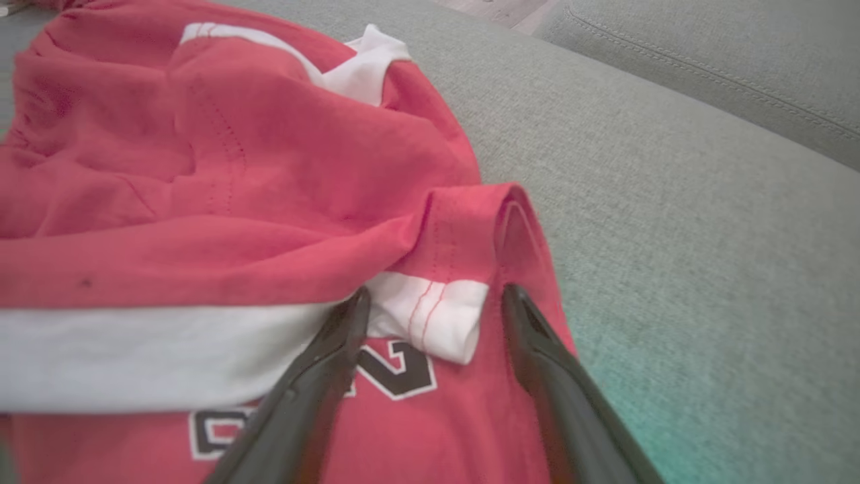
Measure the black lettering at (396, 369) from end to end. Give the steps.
Actual size ≈ 1.7 cm
Opposite edges: (368, 377), (429, 361)
Apparent size = √((429 − 368)² + (377 − 361)²) = 63 px
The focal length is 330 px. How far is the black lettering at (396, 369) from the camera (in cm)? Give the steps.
Distance = focal length × actual size ÷ apparent size = 330 × 1.7 ÷ 63 = 8.9 cm
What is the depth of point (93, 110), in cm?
11.7
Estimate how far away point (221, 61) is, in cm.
10.1
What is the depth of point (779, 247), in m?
0.123
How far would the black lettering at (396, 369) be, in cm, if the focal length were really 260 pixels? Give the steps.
Distance = focal length × actual size ÷ apparent size = 260 × 1.7 ÷ 63 = 7.0 cm
